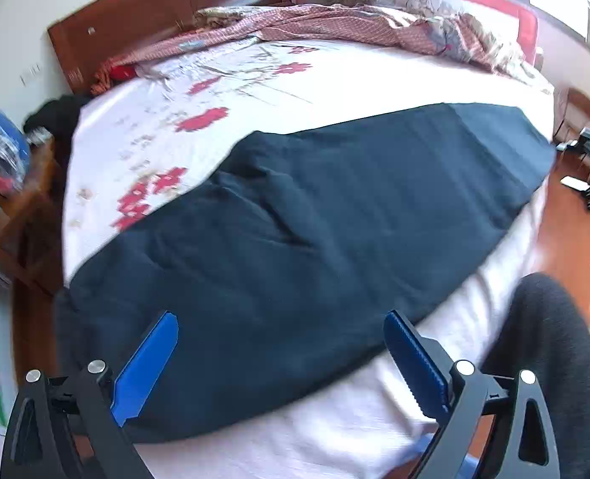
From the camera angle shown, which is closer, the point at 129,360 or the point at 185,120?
the point at 129,360

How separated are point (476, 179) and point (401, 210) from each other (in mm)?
126

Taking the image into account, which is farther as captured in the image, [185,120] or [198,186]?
[185,120]

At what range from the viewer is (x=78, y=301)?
18.8 cm

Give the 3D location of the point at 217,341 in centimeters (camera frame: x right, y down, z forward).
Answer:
(-5.4, 7.2, 17.0)

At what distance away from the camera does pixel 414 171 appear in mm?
265

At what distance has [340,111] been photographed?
16.48 inches

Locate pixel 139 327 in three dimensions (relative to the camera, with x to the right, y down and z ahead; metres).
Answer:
(-0.120, 0.068, 0.170)

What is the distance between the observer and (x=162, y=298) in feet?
0.616

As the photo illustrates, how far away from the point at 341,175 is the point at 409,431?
0.249m

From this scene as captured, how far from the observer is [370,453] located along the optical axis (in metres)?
0.138

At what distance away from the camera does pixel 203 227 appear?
234mm

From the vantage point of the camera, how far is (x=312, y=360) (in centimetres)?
16.9

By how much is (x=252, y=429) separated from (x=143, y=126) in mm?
674

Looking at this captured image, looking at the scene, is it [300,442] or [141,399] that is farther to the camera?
[300,442]

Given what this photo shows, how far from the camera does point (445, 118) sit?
322 millimetres

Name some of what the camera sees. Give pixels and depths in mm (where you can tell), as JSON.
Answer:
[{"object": "bed", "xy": [322, 449], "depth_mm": 144}, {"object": "wooden headboard", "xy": [161, 14]}, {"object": "rumpled pink quilt", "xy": [343, 27], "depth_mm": 764}]

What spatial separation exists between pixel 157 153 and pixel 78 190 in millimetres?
212
